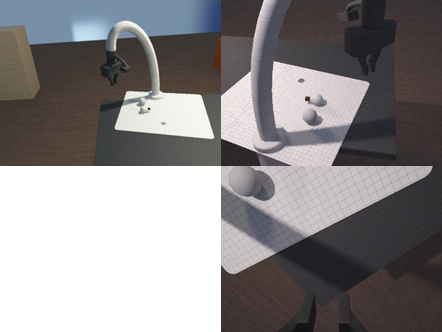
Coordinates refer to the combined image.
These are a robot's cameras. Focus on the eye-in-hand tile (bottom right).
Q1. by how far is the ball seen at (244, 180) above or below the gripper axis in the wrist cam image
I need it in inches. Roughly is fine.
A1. I'd say 4 inches up.

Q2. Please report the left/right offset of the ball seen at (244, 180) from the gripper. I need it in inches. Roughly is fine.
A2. Just about 5 inches to the left.

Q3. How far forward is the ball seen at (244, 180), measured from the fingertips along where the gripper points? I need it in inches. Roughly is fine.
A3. Still 5 inches.

